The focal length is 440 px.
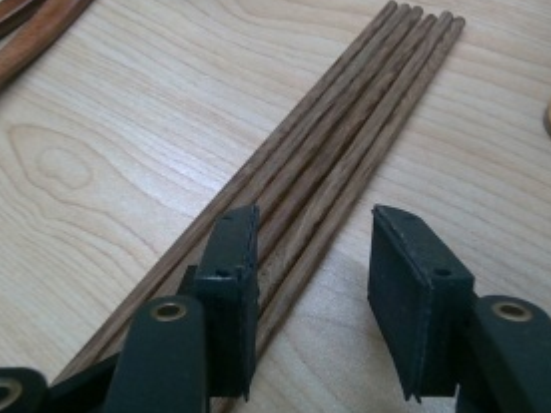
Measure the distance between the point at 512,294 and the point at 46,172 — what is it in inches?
6.04

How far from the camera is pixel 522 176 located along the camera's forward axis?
0.432 feet

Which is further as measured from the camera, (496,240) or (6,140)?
(6,140)

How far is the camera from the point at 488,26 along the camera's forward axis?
0.160m

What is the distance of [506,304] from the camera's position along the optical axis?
69mm

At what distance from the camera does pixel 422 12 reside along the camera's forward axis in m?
0.163

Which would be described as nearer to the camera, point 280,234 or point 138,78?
point 280,234

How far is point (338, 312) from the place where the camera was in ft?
0.392

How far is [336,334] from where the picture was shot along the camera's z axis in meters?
0.117

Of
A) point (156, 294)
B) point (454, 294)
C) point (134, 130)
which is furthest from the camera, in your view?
point (134, 130)

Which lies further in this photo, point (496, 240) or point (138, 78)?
point (138, 78)

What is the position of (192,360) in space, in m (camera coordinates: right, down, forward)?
(-0.011, 0.021, 0.058)

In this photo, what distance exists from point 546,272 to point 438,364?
0.210 feet

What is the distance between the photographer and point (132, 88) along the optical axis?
166 millimetres

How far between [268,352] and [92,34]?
5.90 inches

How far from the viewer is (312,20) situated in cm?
17.2

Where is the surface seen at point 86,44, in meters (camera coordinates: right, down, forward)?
(-0.078, -0.067, 0.180)

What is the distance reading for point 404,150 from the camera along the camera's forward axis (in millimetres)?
140

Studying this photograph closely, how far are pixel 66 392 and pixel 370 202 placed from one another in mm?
97

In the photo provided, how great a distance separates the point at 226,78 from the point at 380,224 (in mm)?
97

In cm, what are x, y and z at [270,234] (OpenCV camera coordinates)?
(-0.1, 0.8, 12.7)

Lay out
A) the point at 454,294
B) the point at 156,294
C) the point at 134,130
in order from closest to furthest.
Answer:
1. the point at 454,294
2. the point at 156,294
3. the point at 134,130
